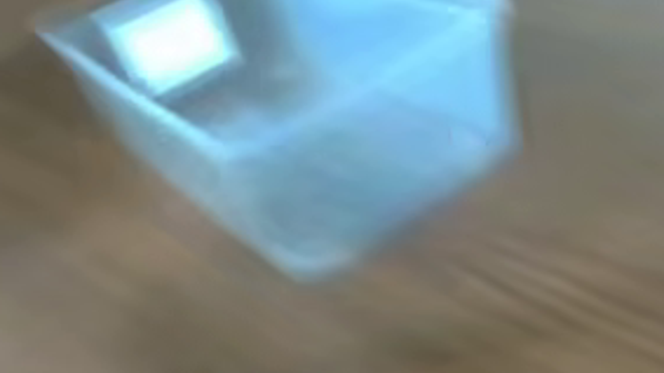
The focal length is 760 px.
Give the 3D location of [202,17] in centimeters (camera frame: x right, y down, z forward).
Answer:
(-10.5, -14.1, 65.7)

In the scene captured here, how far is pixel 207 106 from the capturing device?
25.49 inches

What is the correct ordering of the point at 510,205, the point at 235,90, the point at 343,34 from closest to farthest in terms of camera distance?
the point at 510,205, the point at 343,34, the point at 235,90

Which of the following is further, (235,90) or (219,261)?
(235,90)

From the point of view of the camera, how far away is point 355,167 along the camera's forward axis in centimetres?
40.4

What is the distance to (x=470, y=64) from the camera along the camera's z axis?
41.9 centimetres

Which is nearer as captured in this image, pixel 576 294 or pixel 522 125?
pixel 576 294

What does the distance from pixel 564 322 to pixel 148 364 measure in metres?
0.212

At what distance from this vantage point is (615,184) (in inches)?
15.84

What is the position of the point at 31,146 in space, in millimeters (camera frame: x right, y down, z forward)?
(-251, -34, 689)

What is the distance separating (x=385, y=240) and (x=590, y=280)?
0.396 feet

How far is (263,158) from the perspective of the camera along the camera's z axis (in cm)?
36.7

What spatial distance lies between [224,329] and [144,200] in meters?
0.171

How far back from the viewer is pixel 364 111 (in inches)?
15.35

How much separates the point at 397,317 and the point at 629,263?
0.380 ft

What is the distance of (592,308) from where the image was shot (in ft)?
1.106

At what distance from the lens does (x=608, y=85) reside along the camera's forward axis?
489 millimetres

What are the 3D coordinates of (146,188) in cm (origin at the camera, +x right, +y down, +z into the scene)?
(-12.9, 0.2, 56.5)

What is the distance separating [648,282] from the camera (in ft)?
1.107

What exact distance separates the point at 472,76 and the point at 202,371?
212mm

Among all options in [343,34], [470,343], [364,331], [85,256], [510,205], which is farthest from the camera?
[343,34]

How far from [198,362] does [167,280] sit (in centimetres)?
8.0
